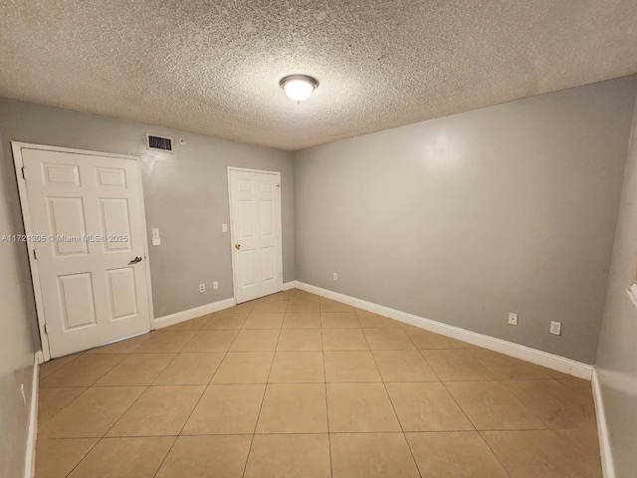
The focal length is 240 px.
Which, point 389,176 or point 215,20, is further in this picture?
point 389,176

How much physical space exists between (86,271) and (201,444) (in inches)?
87.8

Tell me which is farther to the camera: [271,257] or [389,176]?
[271,257]

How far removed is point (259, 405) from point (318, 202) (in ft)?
9.74

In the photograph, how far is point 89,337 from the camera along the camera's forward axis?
2646 mm

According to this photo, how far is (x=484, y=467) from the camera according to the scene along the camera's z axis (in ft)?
4.63

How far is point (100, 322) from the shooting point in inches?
106

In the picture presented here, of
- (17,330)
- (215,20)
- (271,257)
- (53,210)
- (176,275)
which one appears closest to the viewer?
(215,20)

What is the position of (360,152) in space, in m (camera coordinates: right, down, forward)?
(0.60, -1.23, 3.46)

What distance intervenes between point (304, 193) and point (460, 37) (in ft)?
10.2

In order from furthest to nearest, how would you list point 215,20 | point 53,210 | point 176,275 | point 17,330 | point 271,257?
point 271,257, point 176,275, point 53,210, point 17,330, point 215,20

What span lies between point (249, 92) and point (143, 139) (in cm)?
165

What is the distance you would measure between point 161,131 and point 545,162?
4.09 meters

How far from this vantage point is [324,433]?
163 centimetres

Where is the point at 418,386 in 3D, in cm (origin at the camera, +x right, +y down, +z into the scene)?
(85, 126, 207)

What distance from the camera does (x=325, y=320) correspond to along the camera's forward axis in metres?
3.33

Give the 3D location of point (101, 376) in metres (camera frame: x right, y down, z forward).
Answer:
(-1.98, 1.25, 2.21)

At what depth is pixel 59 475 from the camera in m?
1.37

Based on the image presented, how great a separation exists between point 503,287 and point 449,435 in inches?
60.8

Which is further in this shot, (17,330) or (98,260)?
(98,260)

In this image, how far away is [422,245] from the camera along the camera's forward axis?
9.80ft

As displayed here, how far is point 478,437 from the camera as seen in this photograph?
5.23ft

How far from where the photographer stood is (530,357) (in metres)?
2.34
